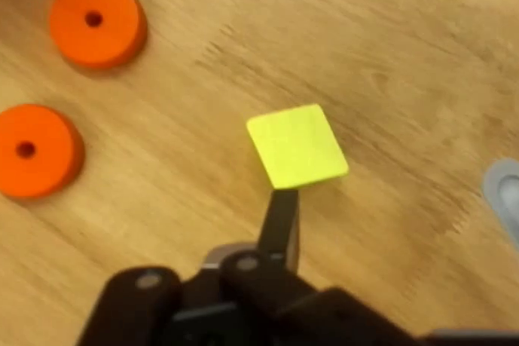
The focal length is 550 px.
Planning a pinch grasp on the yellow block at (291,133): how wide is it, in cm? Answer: Looks like 2.8 centimeters.
